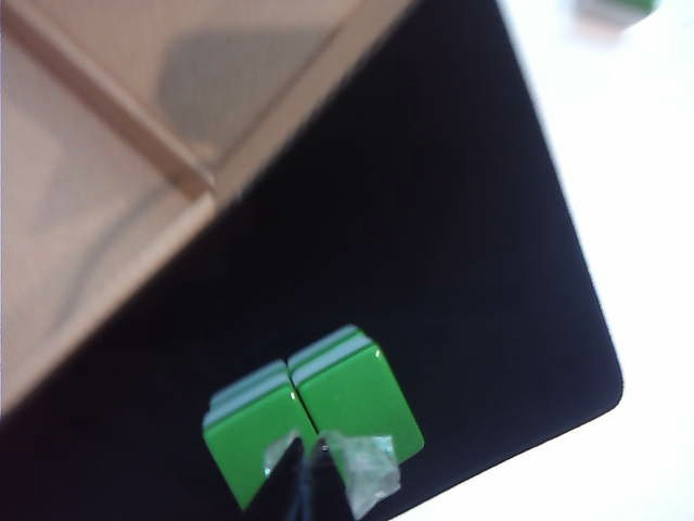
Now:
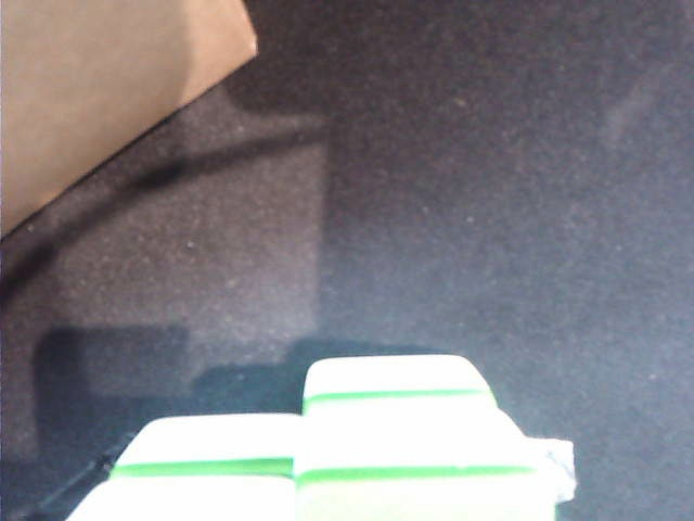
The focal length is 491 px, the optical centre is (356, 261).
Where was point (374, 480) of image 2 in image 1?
[314, 364]
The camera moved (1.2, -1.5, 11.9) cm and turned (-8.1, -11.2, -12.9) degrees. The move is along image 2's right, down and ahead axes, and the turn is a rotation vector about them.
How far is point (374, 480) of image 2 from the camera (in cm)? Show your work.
Same point in image 1: (314, 364)
Lens distortion: small
Corrected for the turn = (314, 364) rotated by (8.1, 11.2, 12.9) degrees = (396, 292)
Shift in y = 292 − 480 = -188 px
Pixels from centre = 292 − 261 = 31 px
Depth = (focal length × move down − pixels from centre × move ahead) ÷ shift = (491 × (-1.5) − 31 × 11.9) ÷ (-188) = (-736.5 − 368.9) ÷ (-188) = -1105.4 ÷ (-188) = 5.9 cm
